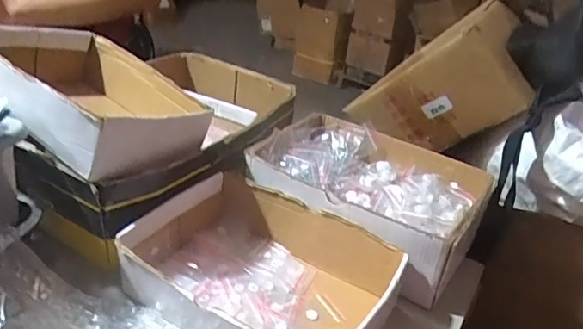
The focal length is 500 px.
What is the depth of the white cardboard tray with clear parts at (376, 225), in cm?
60.0
